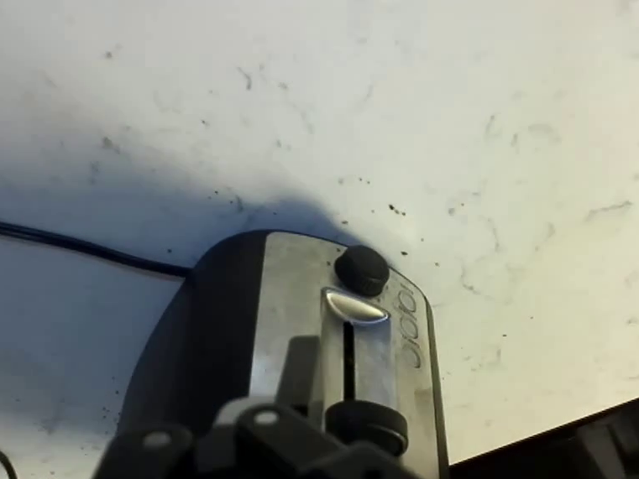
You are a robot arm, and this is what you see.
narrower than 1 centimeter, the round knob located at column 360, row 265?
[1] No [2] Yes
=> [1]
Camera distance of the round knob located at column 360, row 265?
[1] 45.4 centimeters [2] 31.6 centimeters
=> [2]
